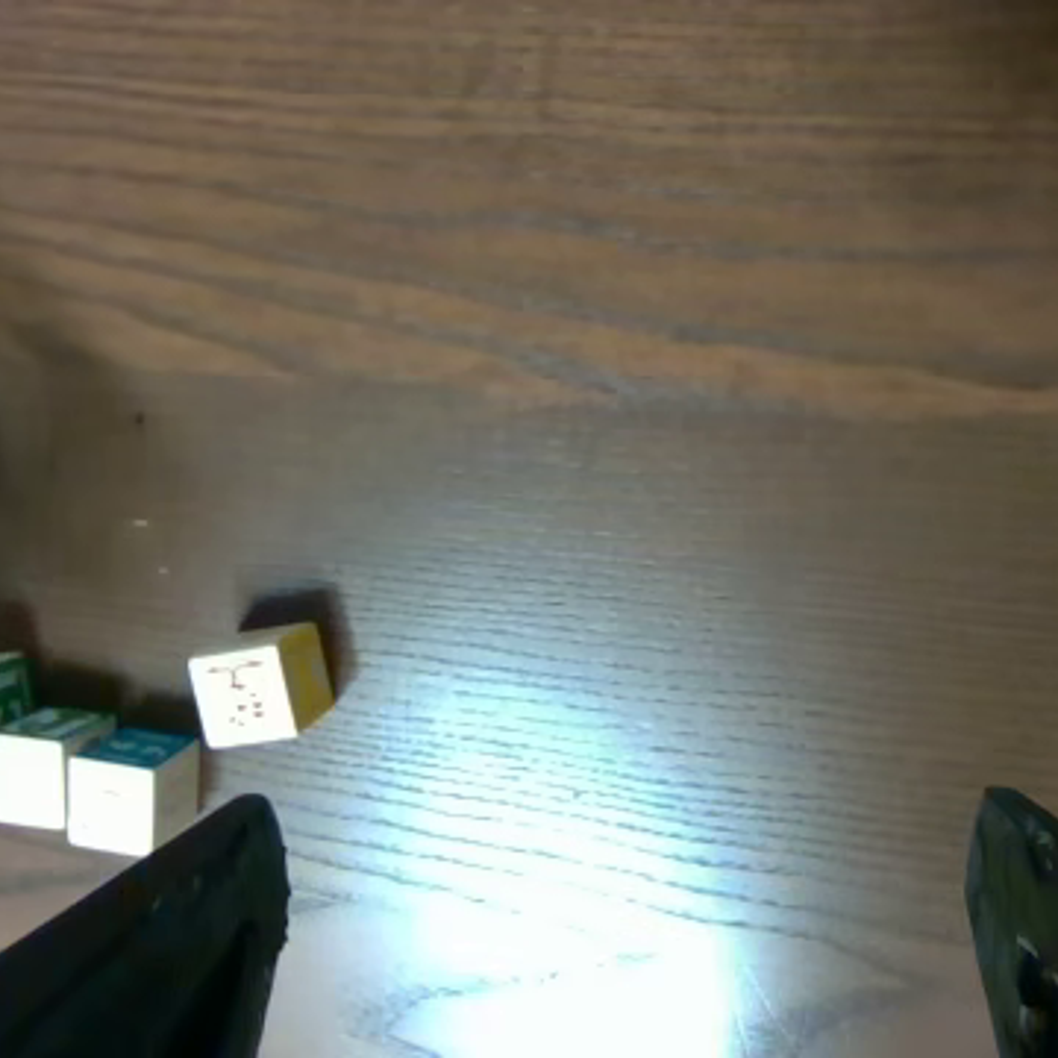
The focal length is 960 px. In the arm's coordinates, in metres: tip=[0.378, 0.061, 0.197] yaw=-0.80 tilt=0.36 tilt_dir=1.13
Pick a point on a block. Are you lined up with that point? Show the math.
Block: at (136, 768)
Where the gripper would land: (698, 576)
Offset right in the picture ≈ -0.177 m
Offset up in the picture ≈ -0.063 m
Picture right, in the arm's axes = (cos(yaw), sin(yaw)) = (cos(-0.80), sin(-0.80)) = (0.697, -0.717)
Picture up, in the arm's axes = (-sin(yaw), cos(yaw)) = (0.717, 0.697)
Move = offset right · picture right + offset up · picture up = -0.177 · (0.697, -0.717) + (-0.063) · (0.717, 0.697) = (-0.169, 0.083) m
Target = tip + move = (0.378, 0.061) + (-0.169, 0.083) = (0.209, 0.144) m
Length of the move = √((-0.169)² + 0.083²) = 0.188 m
Lined up (within 0.02 m)? 0.188 ≥ 0.02, so no
